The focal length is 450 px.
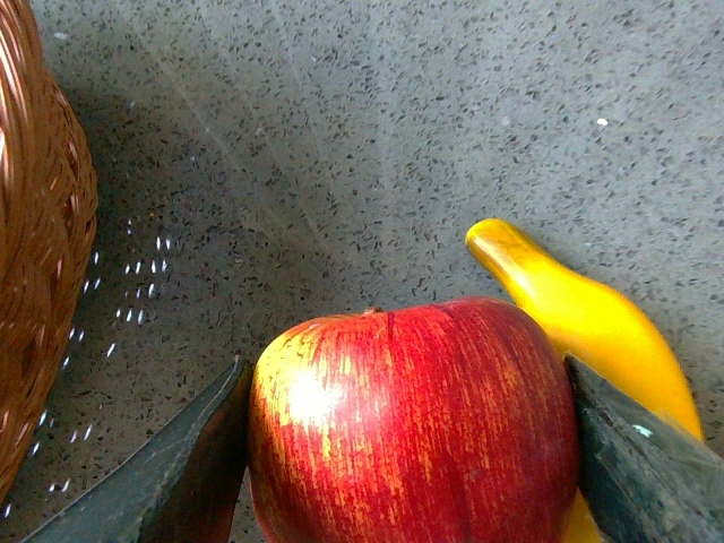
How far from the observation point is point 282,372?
85 mm

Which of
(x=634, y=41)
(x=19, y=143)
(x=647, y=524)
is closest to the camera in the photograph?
(x=647, y=524)

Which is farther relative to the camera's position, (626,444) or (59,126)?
(59,126)

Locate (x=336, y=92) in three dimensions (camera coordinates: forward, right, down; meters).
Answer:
(0.178, -0.010, -0.073)

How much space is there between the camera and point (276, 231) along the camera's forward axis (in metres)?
0.17

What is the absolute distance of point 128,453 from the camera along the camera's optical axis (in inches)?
6.01

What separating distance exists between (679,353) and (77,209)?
205 mm

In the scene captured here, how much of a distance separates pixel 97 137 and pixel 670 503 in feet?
0.69

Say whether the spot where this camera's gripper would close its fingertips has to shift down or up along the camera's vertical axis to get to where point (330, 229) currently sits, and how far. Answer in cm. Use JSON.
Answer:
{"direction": "up", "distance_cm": 3.9}

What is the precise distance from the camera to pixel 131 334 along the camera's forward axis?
0.16 m

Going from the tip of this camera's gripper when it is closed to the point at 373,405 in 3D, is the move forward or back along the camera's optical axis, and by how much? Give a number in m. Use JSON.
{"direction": "back", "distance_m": 0.028}

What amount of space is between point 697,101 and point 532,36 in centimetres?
6.5

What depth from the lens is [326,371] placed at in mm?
80

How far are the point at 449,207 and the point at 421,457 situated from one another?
110mm

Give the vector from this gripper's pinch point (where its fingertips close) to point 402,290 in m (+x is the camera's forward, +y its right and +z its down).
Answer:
(0.057, 0.005, -0.017)

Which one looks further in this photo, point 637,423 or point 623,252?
point 623,252

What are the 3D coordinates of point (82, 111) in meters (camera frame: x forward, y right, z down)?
(0.183, -0.115, -0.068)

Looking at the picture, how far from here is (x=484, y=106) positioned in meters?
0.17

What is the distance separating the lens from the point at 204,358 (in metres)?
0.16

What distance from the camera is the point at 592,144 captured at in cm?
16.5

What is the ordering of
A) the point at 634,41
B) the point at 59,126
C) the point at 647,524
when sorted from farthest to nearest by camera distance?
1. the point at 634,41
2. the point at 59,126
3. the point at 647,524

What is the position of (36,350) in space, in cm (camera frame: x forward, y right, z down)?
(13.8, -10.0, 2.2)

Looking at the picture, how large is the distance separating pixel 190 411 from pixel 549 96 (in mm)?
165

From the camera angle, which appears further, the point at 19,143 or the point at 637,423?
the point at 19,143

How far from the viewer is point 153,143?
0.587 feet

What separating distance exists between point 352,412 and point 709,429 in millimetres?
132

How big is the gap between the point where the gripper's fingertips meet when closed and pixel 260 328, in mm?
73
